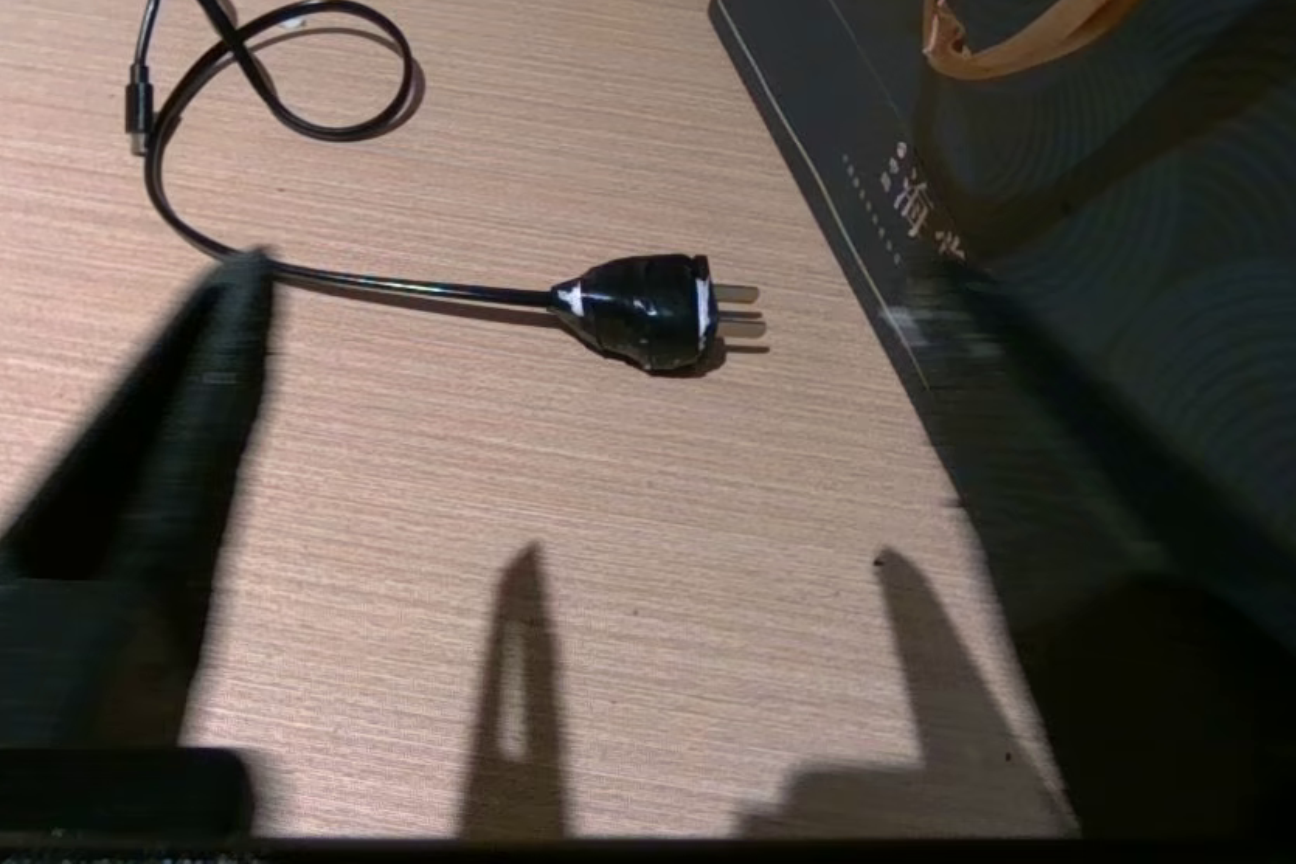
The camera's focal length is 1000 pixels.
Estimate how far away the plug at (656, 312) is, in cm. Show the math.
True size ~ 3.2 cm
Edges: (653, 256), (660, 371)
Size in the image = sqrt((660 - 653)**2 + (371 - 256)**2) = 115 px
Depth = focal length * true size / size in the image = 1000 * 3.2 / 115 = 27.8 cm
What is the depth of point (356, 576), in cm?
23.8
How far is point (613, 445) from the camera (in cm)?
27.0
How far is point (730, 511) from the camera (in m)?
0.260
